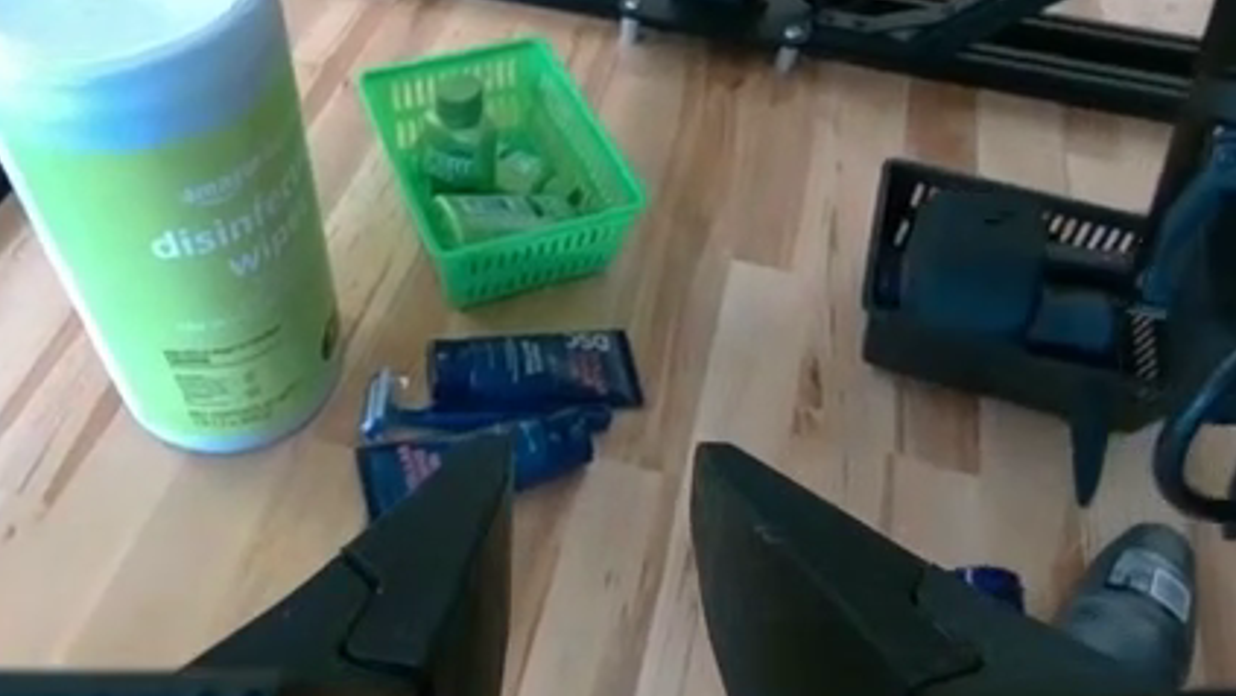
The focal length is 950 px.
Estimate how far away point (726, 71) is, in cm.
63.2
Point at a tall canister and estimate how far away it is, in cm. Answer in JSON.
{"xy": [112, 19], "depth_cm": 29.1}
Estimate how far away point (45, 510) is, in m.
0.418
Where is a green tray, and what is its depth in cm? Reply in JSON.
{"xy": [542, 115], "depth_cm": 55.6}
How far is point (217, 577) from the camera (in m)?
0.400
